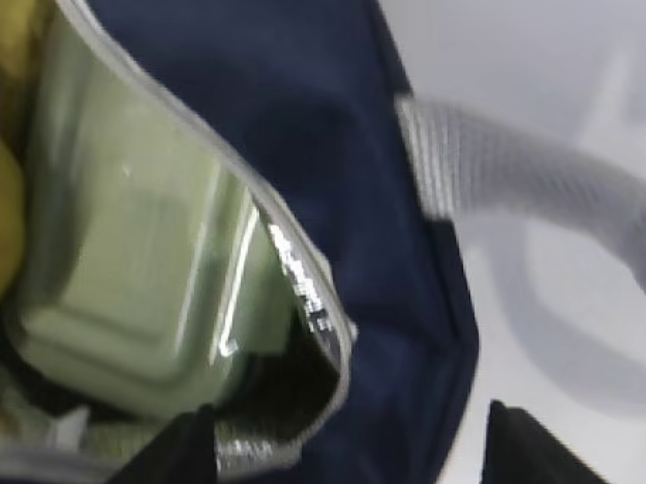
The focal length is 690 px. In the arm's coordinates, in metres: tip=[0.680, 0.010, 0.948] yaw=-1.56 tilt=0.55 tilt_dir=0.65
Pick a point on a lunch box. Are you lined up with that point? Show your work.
Lunch box: at (135, 278)
Where the gripper would land: (383, 432)
Error right in the image ≈ -0.092 m
Error up in the image ≈ 0.036 m
Image right, in the arm's axes = (cos(yaw), sin(yaw)) = (cos(-1.56), sin(-1.56)) = (0.011, -1.000)
Image up, in the arm's axes = (-sin(yaw), cos(yaw)) = (1.000, 0.011)
Move = error right * image right + error up * image up = -0.092 * (0.011, -1.000) + 0.036 * (1.000, 0.011) = (0.035, 0.092) m
Target = tip + move = (0.680, 0.010) + (0.035, 0.092) = (0.715, 0.102) m
Distance to move = sqrt(0.035^2 + 0.092^2) = 0.098 m
Lined up (within 0.02 m)? 0.098 >= 0.02, so no
